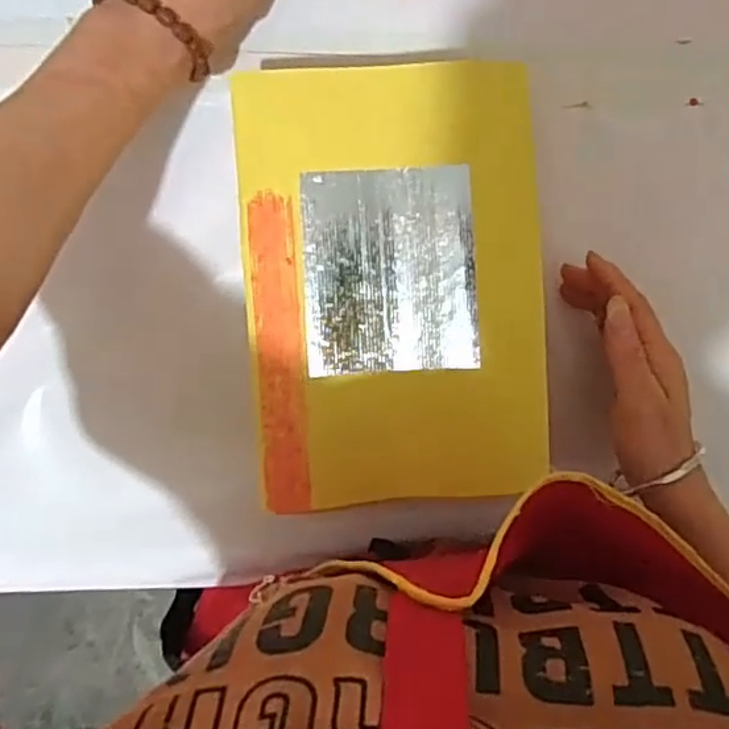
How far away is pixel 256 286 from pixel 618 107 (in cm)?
24.3

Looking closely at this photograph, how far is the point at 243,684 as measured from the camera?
22.2cm

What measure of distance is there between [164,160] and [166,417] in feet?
0.51

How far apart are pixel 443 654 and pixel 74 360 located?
317 mm

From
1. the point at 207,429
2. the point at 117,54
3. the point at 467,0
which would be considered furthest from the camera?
the point at 207,429

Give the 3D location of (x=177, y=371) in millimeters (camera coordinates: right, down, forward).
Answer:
(-111, 0, 473)

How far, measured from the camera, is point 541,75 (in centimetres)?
42.1

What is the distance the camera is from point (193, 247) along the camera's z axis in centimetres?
45.9

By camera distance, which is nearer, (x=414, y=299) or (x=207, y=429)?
(x=414, y=299)

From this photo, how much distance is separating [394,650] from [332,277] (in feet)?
0.68

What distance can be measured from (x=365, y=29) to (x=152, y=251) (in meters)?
0.18

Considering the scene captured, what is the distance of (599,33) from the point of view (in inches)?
16.22

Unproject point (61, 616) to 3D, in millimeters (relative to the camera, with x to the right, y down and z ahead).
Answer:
(-571, 472, 1582)

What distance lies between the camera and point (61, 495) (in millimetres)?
474

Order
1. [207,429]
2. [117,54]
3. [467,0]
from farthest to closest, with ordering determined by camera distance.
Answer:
[207,429] > [467,0] > [117,54]

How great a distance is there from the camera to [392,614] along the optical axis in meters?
0.24

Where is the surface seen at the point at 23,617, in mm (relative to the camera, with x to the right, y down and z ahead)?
(-625, 460, 1544)

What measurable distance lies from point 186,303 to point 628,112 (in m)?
0.30

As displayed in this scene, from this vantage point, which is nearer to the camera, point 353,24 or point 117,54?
point 117,54

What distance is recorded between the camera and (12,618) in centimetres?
152.2

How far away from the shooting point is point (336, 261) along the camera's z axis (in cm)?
38.4

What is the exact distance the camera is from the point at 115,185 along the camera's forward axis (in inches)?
17.18

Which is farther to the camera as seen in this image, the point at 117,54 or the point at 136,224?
the point at 136,224
